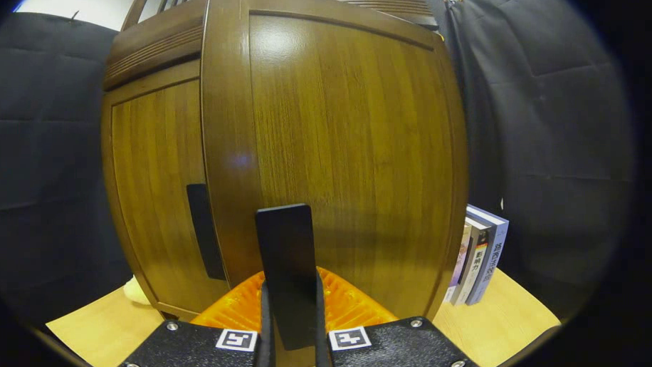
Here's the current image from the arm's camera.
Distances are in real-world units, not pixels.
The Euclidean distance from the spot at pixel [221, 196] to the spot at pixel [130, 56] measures 35.1 cm.
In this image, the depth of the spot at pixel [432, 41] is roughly 19.4 cm.
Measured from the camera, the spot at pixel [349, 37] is 15.7 cm away.
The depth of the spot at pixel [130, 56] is 20.8 cm.
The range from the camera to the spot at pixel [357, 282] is 18.5 cm.
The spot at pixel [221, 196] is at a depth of 13.0 cm.
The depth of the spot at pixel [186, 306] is 30.2 cm.
